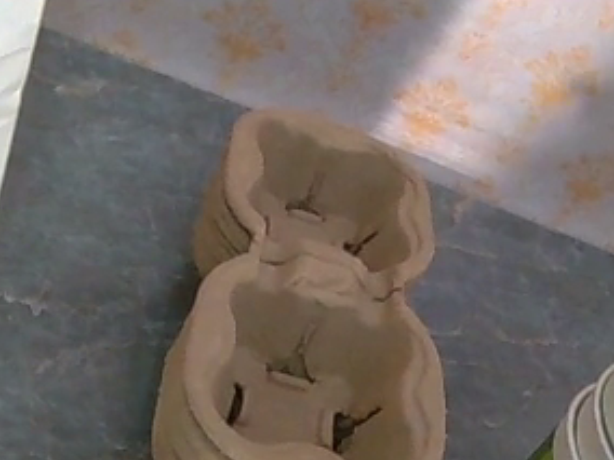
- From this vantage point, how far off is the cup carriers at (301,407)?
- Around 0.366 m.
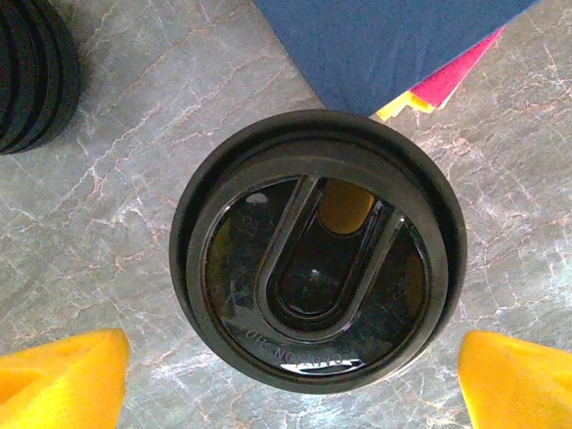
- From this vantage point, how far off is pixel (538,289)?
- Around 0.222 m.
